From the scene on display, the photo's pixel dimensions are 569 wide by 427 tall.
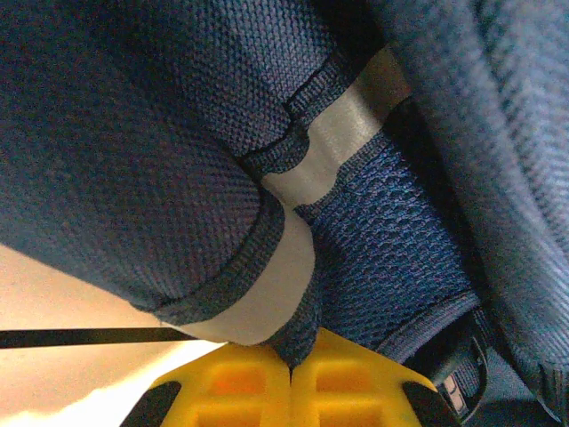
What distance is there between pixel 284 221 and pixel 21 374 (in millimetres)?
64

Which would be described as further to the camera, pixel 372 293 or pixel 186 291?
pixel 372 293

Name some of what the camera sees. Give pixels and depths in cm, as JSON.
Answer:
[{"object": "student bag", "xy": [133, 151], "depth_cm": 5.2}]

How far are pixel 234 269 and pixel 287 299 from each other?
0.013 m

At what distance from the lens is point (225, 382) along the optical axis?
0.236 feet

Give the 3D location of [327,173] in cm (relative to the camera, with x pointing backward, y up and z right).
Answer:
(-7.3, 0.9, 0.9)

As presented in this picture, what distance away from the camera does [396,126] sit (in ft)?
0.227

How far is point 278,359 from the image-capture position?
0.071 meters

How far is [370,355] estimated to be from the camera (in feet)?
0.238

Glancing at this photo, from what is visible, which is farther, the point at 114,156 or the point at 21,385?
the point at 21,385

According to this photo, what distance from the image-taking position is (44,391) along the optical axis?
0.251ft

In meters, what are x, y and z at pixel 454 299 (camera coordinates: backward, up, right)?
(-0.083, -0.020, 0.041)

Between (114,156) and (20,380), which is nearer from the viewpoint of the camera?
(114,156)

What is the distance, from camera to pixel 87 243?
0.170 ft

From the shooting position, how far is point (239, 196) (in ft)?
0.205

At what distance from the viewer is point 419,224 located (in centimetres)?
7.6

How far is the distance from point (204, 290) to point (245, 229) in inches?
0.49
